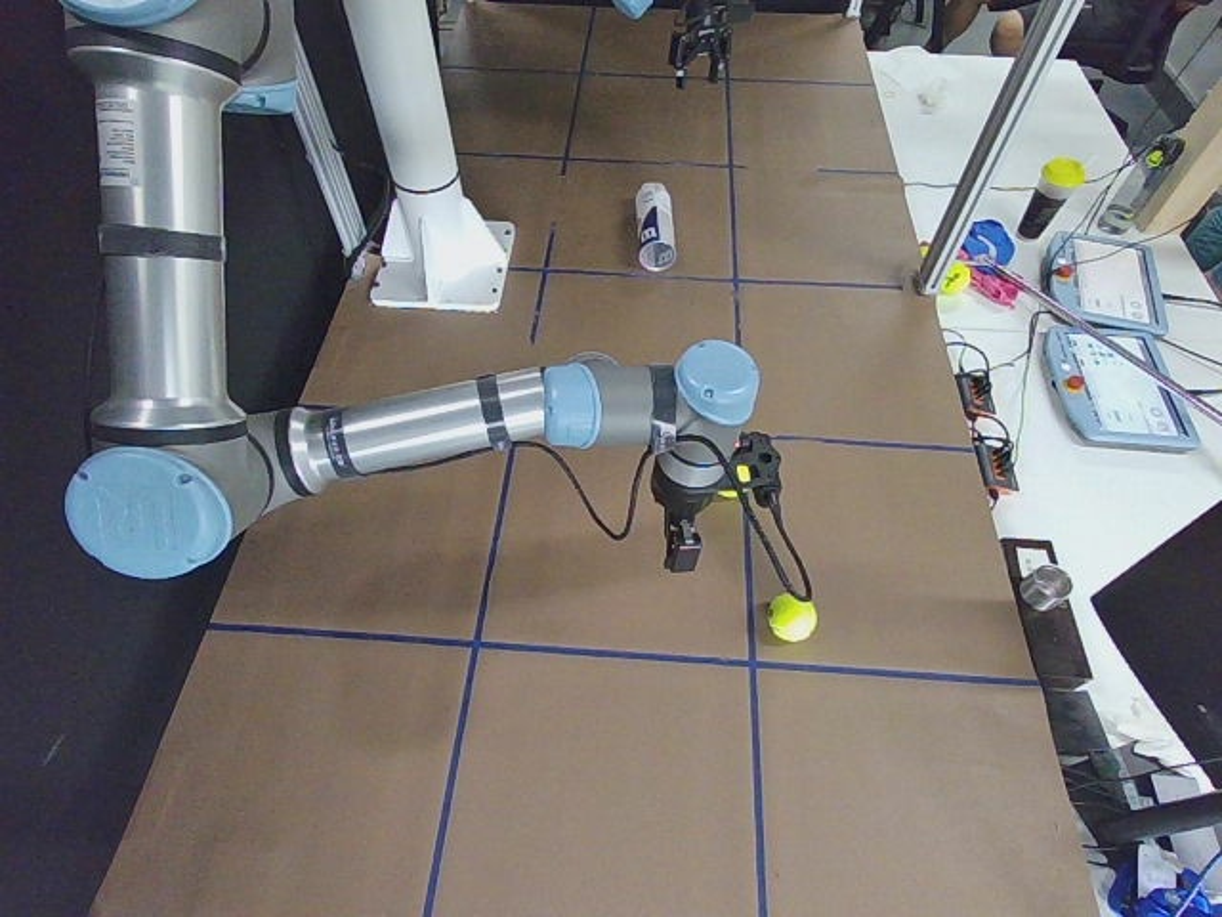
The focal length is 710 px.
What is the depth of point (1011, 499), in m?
1.275
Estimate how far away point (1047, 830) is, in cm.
88.5
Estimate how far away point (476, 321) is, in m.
1.392
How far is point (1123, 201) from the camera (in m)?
1.738
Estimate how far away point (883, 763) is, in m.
0.930
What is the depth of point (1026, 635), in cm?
104.8
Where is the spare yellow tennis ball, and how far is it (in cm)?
(955, 279), 155.3 cm
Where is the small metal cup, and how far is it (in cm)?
(1043, 589), 107.4 cm
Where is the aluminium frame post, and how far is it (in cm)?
(1049, 29), 101.6 cm
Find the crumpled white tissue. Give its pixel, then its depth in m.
(919, 81), 2.103 m
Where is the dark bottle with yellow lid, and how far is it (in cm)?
(1058, 176), 155.7 cm
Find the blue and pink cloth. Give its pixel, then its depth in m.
(991, 239), 1.676 m
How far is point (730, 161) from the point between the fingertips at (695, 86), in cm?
26.3
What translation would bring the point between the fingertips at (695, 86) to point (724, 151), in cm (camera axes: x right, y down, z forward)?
10.0, 3.1, 25.0
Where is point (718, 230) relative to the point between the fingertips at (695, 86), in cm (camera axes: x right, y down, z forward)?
6.1, 27.3, 8.5
